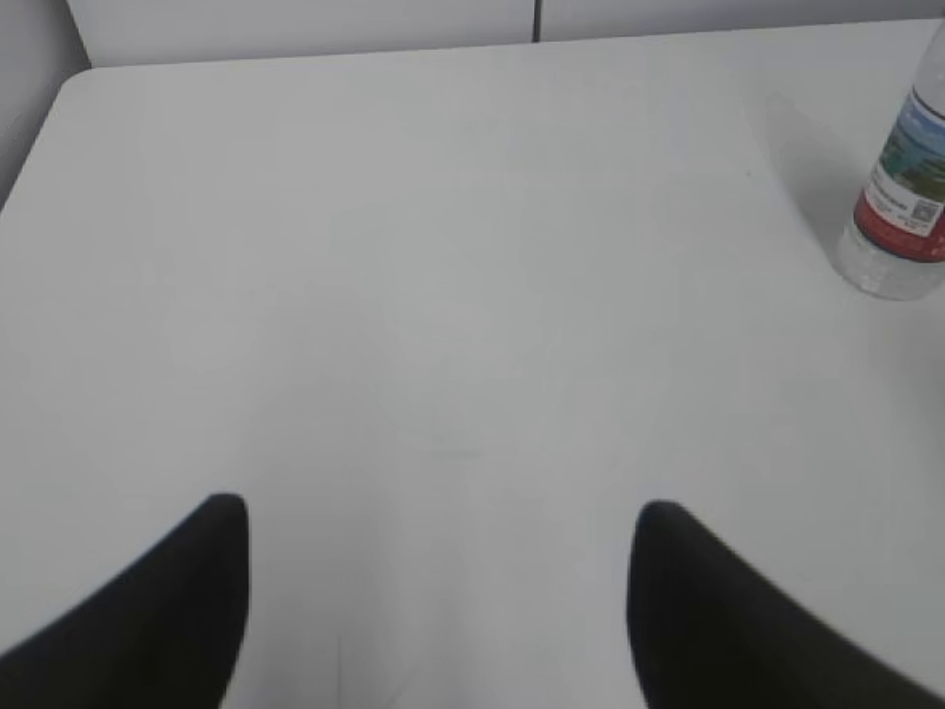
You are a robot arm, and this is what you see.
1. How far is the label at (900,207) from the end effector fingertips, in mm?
It measures 391 mm.
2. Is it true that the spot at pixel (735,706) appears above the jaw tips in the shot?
No.
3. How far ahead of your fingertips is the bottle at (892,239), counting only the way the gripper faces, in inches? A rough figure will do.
Roughly 12 in ahead of the tips.
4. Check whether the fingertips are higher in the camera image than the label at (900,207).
No.
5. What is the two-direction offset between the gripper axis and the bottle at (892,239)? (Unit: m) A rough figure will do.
It's 0.24 m right and 0.03 m down.
